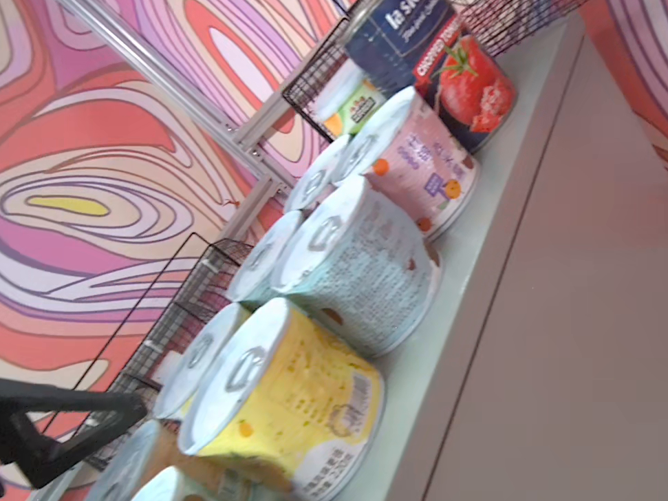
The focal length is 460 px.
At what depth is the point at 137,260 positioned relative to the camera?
863mm

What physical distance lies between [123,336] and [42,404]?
0.558m

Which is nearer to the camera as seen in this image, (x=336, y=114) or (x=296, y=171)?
(x=336, y=114)

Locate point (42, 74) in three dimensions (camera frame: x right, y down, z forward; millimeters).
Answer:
(-437, -254, 862)

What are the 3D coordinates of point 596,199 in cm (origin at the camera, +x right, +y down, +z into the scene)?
(18.9, -3.5, 30.5)

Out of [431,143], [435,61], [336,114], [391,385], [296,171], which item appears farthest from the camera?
[296,171]

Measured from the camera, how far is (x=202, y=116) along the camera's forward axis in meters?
0.945

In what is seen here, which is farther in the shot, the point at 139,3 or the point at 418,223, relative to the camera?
the point at 139,3

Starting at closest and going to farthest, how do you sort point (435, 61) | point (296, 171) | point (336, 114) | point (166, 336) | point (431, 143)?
point (431, 143) → point (435, 61) → point (336, 114) → point (166, 336) → point (296, 171)

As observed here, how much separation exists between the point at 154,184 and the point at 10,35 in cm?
27.2

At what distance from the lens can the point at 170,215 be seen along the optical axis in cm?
90.4

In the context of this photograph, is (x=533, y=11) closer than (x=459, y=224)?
No

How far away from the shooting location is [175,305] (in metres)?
0.848

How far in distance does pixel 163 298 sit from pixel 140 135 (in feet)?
0.885

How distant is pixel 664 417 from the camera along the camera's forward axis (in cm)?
31.0

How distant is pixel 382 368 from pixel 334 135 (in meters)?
0.214

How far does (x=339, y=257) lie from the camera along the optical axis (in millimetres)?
227

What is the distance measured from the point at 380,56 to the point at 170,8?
65.3cm

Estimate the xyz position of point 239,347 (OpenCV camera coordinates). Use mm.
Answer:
(-44, 46, 242)

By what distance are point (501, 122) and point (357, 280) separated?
0.514ft

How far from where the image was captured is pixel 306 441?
200 mm

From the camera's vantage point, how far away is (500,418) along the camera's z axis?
21.8cm

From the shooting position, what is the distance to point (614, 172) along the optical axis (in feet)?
1.071
